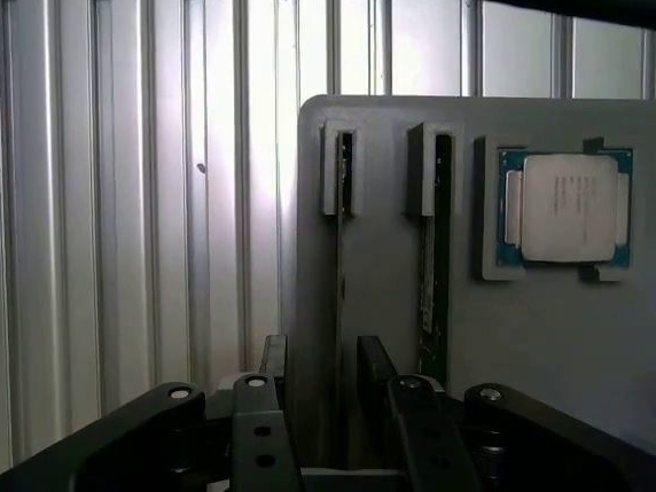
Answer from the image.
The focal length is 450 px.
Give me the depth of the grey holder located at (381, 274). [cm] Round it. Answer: 19 cm or so.
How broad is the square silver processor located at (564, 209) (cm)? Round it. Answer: It measures about 4 cm.
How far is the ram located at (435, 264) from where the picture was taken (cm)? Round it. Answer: Looks like 17 cm.
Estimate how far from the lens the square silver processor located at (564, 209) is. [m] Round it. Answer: Its depth is about 0.18 m.
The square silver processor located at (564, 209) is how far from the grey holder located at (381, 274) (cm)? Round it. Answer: Close to 8 cm.
